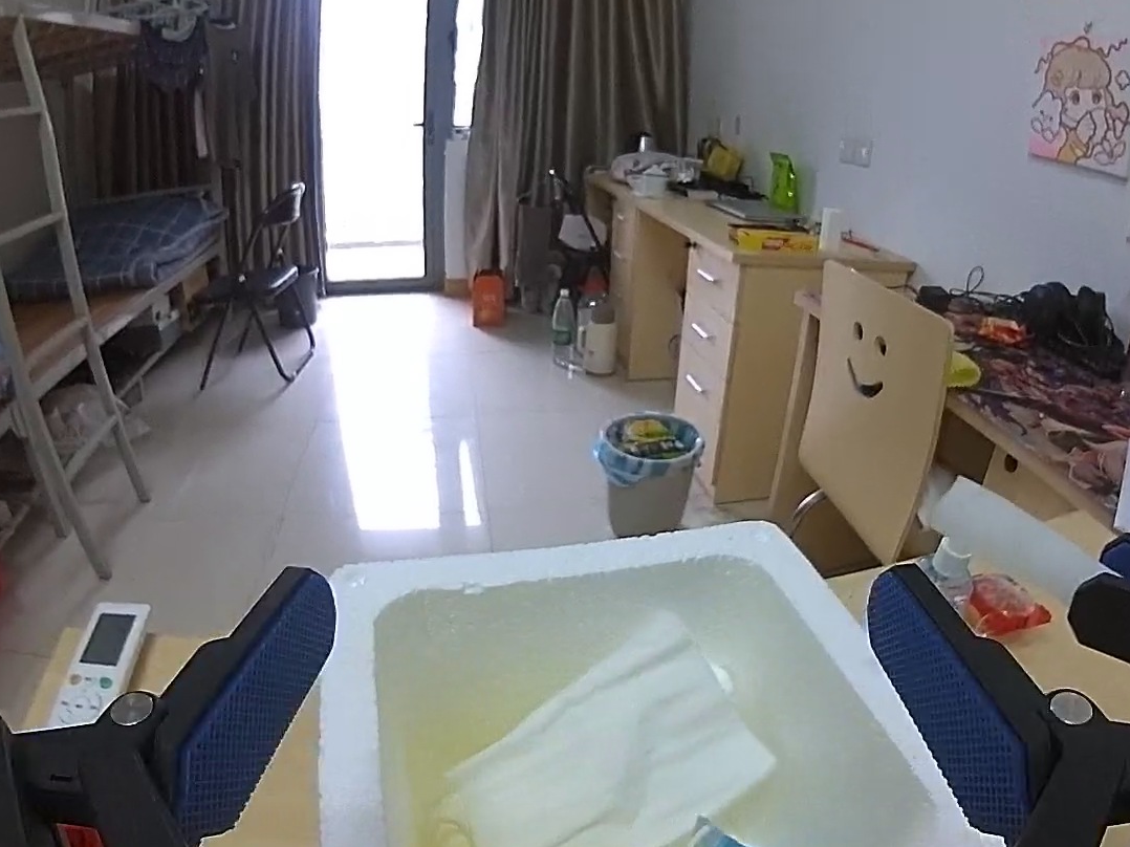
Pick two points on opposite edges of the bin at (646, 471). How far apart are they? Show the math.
Real span ≈ 23.0 cm
Edges: (605, 480), (697, 465)
Span in pixels = √((697 − 605)² + (480 − 465)²) = 93 px
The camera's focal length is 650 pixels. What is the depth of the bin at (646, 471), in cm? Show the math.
Depth = focal length × real span / span in pixels = 650 × 23.0 / 93 = 160.8 cm
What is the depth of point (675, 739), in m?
0.219
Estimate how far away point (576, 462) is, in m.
2.045
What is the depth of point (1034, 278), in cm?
121.8
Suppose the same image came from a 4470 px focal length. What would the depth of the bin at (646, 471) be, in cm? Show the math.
Depth = focal length × real span / span in pixels = 4470 × 23.0 / 93 = 1105.5 cm
